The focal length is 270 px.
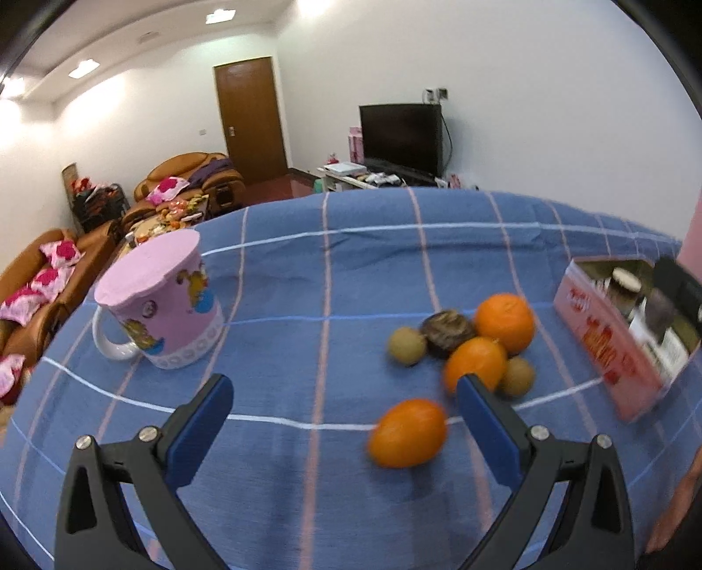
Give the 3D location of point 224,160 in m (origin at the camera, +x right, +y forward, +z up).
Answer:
(-1.474, 2.800, 1.740)

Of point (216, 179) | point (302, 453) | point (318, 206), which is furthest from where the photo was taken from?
point (216, 179)

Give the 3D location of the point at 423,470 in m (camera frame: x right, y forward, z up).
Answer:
(0.043, 0.117, -0.090)

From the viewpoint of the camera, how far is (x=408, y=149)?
143.8 cm

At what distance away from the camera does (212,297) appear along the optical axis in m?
0.203

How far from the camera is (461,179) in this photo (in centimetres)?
133.4

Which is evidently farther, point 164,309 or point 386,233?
point 386,233

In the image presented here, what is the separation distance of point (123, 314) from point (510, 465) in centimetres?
22.0

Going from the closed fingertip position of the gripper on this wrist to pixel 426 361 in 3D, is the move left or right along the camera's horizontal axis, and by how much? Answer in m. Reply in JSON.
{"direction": "right", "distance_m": 0.057}

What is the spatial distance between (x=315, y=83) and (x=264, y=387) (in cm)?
326.8

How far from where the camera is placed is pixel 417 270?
0.236 meters

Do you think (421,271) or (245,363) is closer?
(245,363)

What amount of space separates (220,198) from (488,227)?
10.060ft

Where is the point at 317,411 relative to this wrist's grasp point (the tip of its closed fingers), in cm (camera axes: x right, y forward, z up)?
(-1.5, 2.1, -3.2)

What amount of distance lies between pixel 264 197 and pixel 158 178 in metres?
1.502

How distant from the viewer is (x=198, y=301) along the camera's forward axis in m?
0.182

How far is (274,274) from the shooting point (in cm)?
25.4

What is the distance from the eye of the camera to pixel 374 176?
1.698 meters

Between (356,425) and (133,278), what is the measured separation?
7.02 inches

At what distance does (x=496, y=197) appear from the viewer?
246 mm

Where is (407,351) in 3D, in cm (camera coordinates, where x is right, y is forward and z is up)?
(4.1, 16.4, -3.3)

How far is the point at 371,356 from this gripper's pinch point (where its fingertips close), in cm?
5.5

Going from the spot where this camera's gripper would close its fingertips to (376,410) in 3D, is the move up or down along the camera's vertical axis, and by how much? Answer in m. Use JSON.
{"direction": "down", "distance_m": 0.031}

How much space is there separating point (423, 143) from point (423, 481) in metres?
1.620

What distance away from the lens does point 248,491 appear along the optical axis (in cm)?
11.0

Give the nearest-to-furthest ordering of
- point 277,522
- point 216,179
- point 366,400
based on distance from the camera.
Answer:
point 277,522 → point 366,400 → point 216,179

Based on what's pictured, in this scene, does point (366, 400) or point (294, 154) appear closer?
point (366, 400)
